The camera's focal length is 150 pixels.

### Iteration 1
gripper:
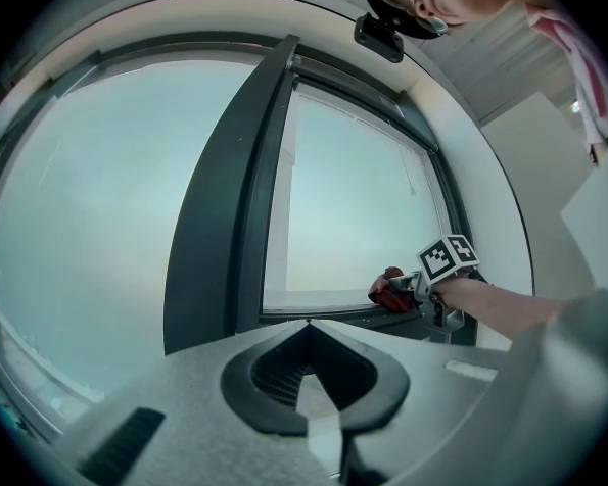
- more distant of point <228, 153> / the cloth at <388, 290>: The cloth at <388, 290>

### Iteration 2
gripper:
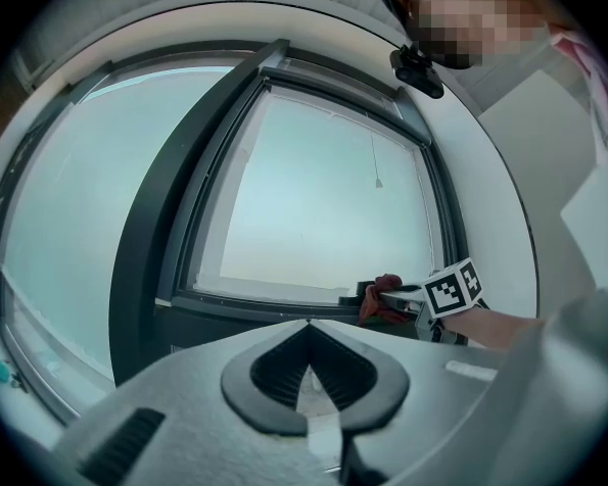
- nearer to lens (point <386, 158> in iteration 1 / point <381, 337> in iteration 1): Point <381, 337> in iteration 1
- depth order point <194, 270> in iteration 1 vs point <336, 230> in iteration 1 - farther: Point <336, 230> in iteration 1

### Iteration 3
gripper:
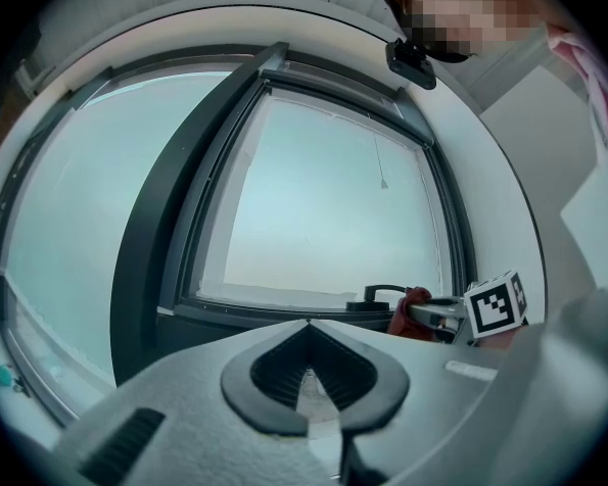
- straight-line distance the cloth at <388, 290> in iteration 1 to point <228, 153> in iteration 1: 41.6cm
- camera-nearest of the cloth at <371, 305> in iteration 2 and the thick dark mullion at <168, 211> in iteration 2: The thick dark mullion
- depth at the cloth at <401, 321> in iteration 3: 23.9cm
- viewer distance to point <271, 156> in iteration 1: 26.5cm
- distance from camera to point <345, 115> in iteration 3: 54.0cm
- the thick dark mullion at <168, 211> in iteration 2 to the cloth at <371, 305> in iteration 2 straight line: 43.7cm
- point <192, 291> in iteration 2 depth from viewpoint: 24.8cm
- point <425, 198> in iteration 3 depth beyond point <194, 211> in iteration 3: 31.5cm
